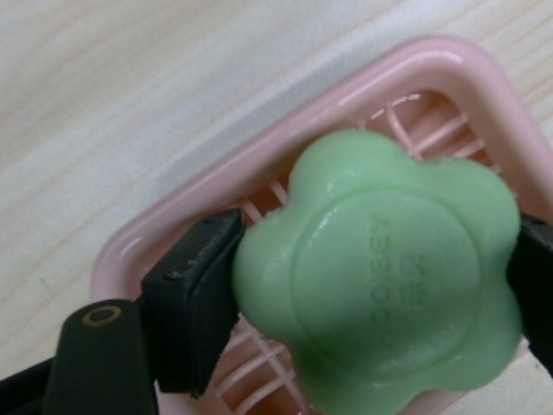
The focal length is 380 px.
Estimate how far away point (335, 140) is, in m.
0.074
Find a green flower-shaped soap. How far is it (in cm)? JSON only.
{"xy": [384, 263], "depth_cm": 7.1}
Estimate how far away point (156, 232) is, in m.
0.098
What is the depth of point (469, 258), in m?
0.071
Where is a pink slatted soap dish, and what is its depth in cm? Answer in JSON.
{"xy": [454, 70], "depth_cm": 10.0}
